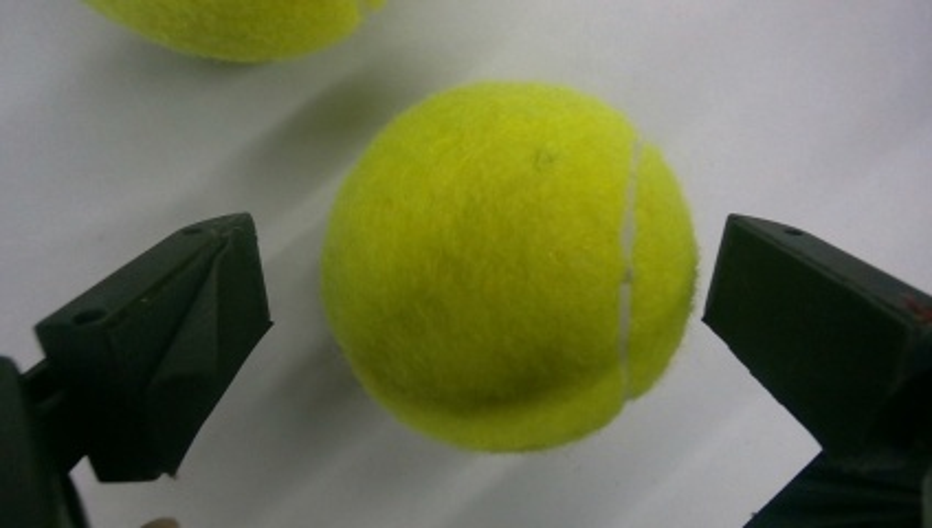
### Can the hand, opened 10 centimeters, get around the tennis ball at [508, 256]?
Yes.

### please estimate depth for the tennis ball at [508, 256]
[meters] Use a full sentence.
The tennis ball at [508, 256] has a depth from the camera of 0.062 meters.

